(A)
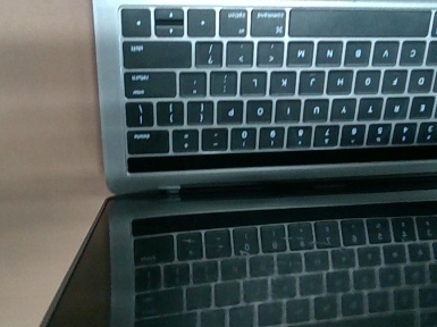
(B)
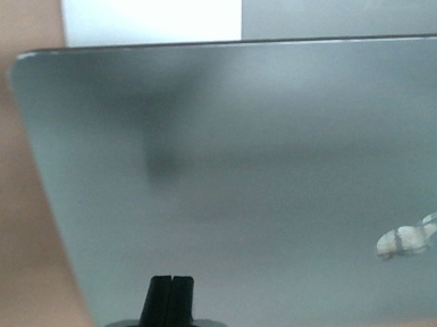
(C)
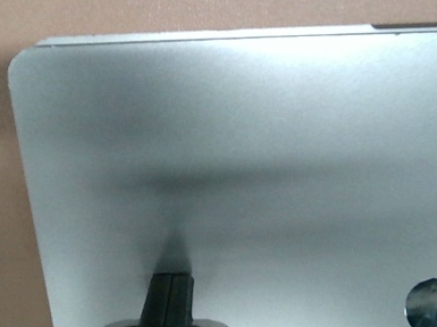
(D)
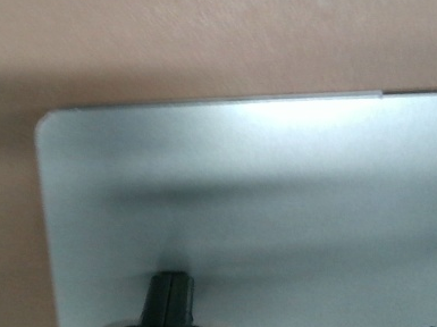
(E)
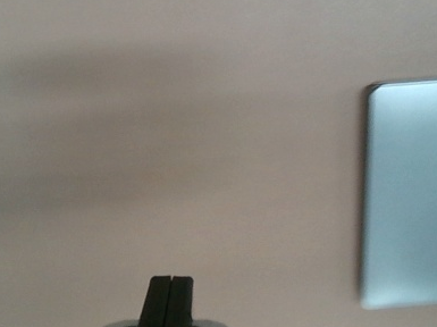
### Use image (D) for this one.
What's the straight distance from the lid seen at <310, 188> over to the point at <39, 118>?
10.3 cm

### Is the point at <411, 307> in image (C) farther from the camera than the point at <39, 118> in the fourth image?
yes

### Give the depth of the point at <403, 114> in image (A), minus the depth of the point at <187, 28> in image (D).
14.7 cm

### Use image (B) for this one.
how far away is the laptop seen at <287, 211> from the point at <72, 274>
12.5 cm

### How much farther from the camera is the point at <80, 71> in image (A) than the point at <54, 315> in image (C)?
8.1 cm

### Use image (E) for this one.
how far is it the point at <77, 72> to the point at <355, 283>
31.0 cm

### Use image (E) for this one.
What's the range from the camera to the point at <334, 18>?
33.4 cm

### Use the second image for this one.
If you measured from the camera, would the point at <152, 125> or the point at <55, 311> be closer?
the point at <152, 125>

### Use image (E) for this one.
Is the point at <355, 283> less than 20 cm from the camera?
no

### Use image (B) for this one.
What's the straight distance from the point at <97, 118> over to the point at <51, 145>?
2.6 cm

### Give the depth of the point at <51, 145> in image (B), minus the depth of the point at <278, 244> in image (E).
-20.1 cm

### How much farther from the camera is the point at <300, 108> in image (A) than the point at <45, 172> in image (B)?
7.8 cm

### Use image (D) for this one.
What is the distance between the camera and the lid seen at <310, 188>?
16.9 cm

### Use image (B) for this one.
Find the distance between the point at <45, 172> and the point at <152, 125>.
5.6 cm

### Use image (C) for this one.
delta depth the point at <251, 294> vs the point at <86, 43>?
3.8 cm

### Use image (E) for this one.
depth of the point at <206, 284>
41.1 cm

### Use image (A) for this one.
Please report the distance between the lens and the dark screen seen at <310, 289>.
17.3 cm

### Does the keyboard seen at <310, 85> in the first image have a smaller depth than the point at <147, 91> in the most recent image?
yes

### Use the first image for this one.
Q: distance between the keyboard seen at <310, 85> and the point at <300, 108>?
1.6 cm

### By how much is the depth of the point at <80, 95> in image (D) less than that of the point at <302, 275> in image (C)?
3.4 cm

